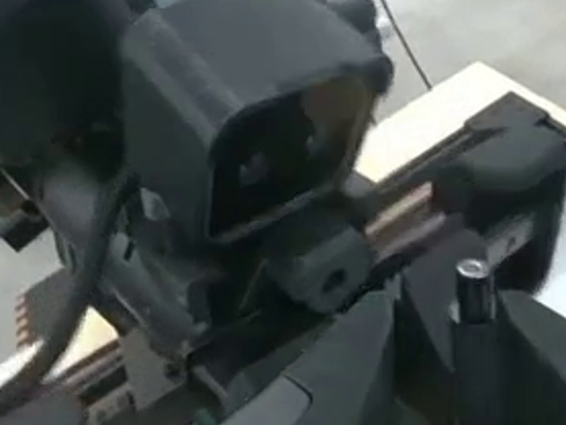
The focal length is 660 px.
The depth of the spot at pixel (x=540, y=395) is 0.08 metres.
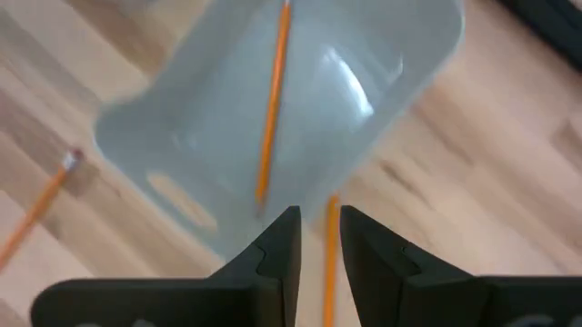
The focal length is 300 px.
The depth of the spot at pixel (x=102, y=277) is 0.27 metres.
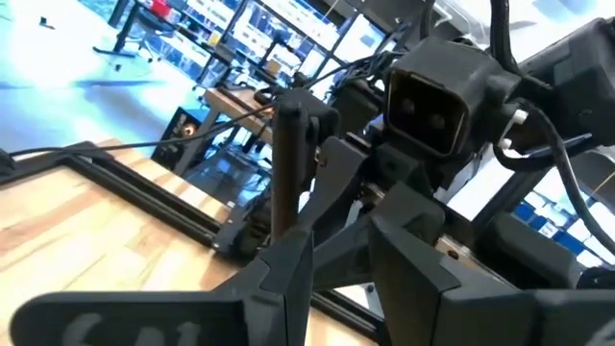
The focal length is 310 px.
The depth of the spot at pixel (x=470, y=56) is 0.15 metres.
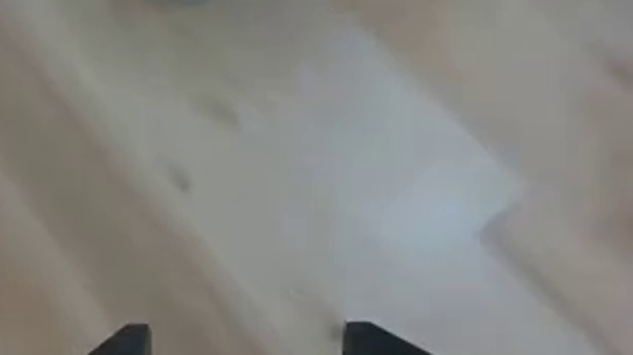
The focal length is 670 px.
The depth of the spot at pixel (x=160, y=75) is 0.24 metres.
